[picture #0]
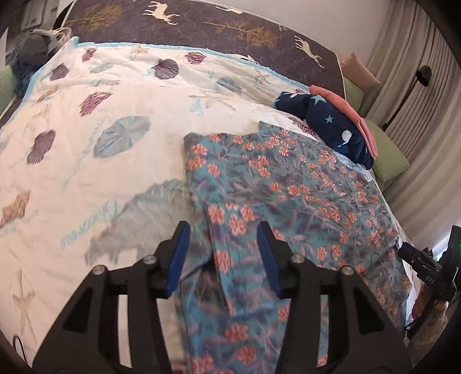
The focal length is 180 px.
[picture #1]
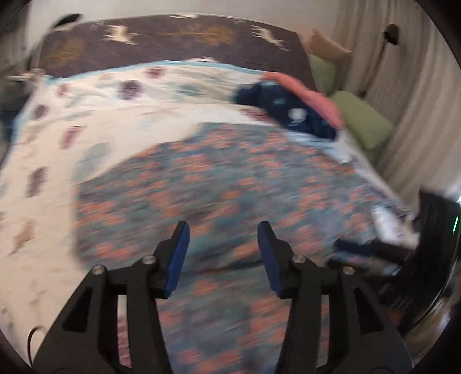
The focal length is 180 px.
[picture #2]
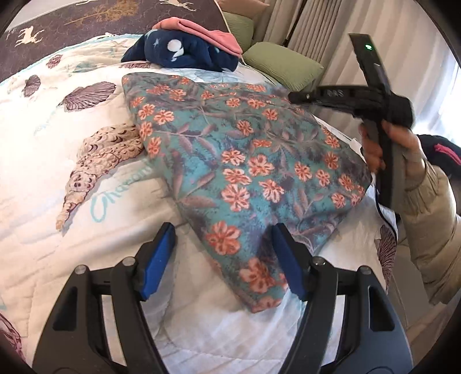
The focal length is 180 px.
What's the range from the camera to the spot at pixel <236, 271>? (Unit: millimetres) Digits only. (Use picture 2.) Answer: 89
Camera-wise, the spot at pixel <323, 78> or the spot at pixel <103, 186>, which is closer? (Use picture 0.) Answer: spot at pixel <103, 186>
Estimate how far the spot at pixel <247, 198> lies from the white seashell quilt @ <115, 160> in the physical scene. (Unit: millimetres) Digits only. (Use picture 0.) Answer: 180
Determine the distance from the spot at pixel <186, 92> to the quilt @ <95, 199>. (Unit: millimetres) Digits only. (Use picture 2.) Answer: 170
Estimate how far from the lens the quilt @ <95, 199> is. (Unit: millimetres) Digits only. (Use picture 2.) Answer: 107
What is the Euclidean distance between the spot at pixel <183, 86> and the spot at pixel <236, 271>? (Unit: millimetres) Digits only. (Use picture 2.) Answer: 230
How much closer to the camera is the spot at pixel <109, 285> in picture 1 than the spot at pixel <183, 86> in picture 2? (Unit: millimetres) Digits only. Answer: 145
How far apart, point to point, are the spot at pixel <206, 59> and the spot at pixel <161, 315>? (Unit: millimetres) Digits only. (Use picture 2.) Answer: 441
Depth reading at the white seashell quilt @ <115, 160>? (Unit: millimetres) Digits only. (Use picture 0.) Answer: 207
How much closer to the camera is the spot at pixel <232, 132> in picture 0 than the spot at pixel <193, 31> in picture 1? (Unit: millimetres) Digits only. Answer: 467
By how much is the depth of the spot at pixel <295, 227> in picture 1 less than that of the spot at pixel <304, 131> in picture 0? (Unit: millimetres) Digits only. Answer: 179
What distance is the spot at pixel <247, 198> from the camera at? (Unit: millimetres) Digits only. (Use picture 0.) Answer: 192
